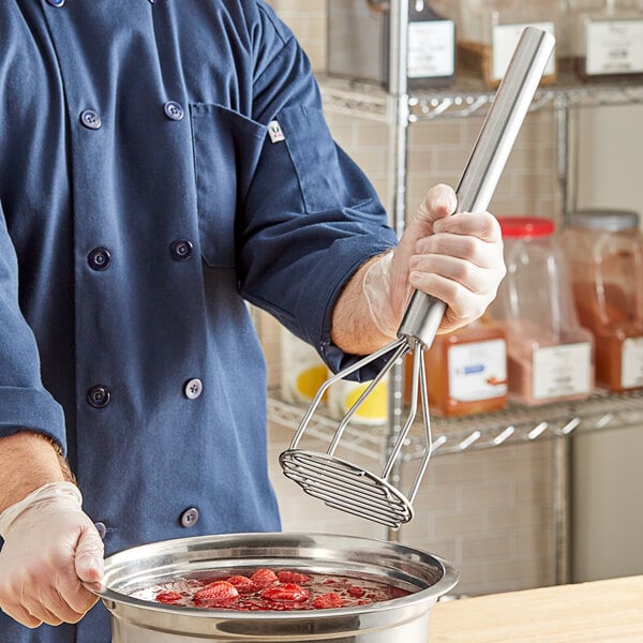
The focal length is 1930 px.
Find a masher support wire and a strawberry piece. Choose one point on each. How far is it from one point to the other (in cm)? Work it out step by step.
Masher support wire: at (343, 374), depth ~ 177.6 cm
Strawberry piece: at (285, 593), depth ~ 165.6 cm
Difference in the image plane ~ 19.1 cm
Depth difference = 177.6 - 165.6 = 12.0 cm
Total distance = sqrt(difference in the image plane**2 + depth difference**2) = sqrt(19.1**2 + 12.0**2) = 22.6 cm
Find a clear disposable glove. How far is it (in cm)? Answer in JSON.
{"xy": [438, 265], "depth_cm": 186.6}
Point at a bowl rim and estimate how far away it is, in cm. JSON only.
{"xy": [273, 615], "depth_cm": 151.0}
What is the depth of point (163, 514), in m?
2.12
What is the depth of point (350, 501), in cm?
172.1
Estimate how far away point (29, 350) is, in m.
1.80
